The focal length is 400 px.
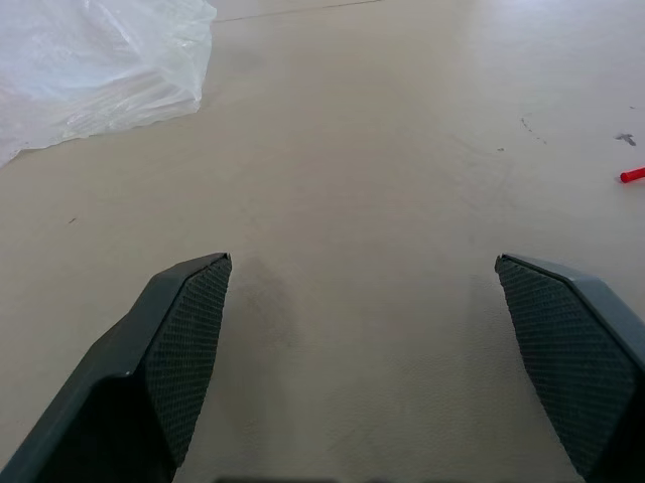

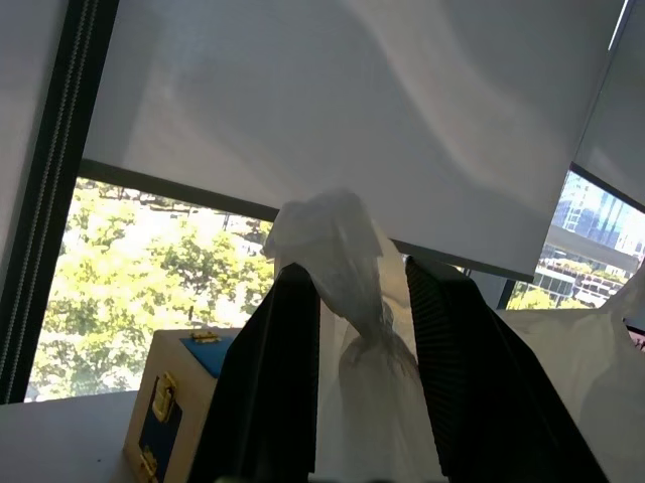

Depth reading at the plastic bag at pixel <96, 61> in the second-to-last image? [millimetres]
163 millimeters, roughly.

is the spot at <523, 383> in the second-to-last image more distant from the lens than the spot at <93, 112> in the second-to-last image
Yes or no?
No.

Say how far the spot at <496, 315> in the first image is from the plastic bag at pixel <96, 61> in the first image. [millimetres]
I'd say 179 millimeters.

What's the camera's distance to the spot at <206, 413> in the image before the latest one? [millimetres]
Looks like 88 millimeters.

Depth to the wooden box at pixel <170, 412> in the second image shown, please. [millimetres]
359 millimeters.

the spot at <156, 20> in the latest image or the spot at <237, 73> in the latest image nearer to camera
The spot at <156, 20> in the latest image is closer to the camera.

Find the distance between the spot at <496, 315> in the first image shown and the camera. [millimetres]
Estimated at 103 millimeters.

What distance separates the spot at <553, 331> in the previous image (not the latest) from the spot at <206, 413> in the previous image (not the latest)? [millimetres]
Close to 75 millimeters.

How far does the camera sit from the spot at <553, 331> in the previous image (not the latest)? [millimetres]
Somewhere near 76 millimeters.

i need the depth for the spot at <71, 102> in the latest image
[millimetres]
That's 491 millimeters.

